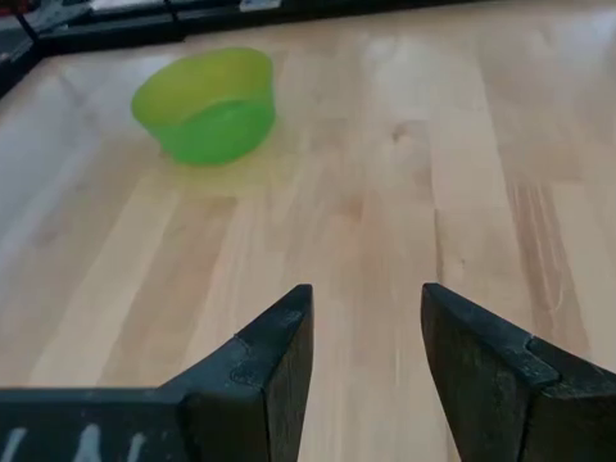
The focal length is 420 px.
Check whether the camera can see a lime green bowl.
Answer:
Yes
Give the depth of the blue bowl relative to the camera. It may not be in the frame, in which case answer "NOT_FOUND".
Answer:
NOT_FOUND
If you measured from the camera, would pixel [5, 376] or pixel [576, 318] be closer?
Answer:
Pixel [576, 318] is the nearer one.
